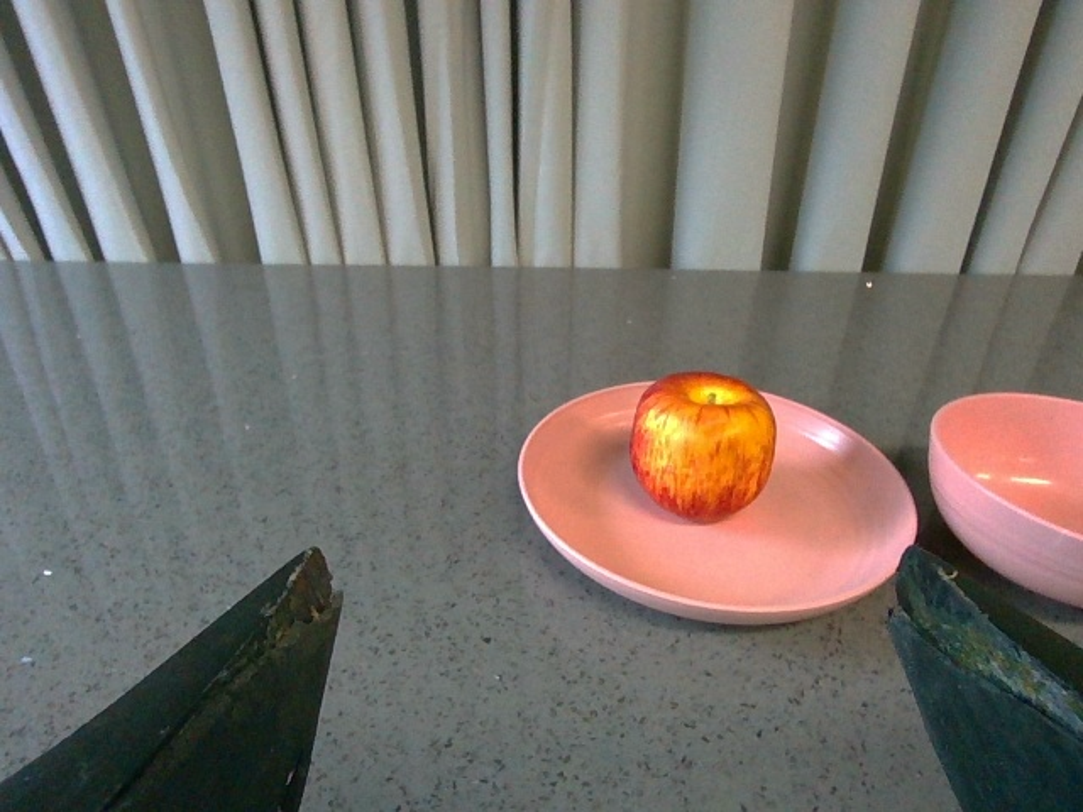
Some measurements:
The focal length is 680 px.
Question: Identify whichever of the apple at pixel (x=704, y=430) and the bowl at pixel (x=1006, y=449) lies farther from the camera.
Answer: The bowl

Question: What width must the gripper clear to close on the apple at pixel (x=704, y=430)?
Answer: Approximately 6.7 centimeters

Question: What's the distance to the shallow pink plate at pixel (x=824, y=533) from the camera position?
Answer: Approximately 33.3 centimeters

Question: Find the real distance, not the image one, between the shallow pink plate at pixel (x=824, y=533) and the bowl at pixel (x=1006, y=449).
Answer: Approximately 12.0 centimeters

